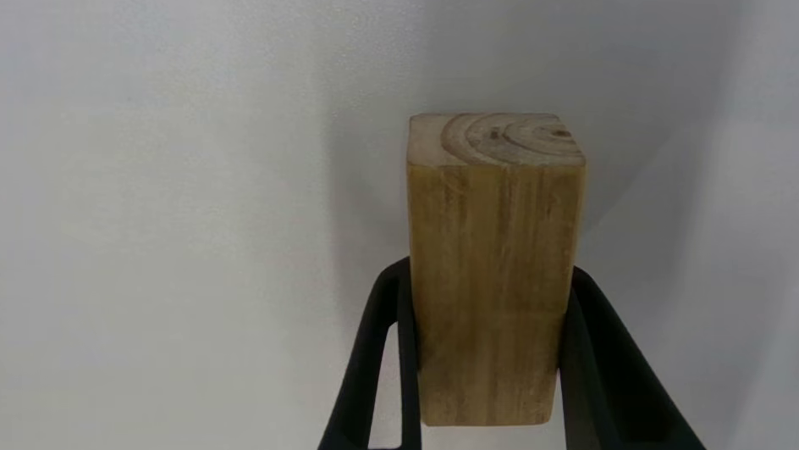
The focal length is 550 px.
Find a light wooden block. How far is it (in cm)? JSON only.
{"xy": [490, 268], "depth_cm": 9.5}
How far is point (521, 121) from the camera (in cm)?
10.9
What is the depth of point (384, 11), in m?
0.10
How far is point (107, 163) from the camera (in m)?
0.12
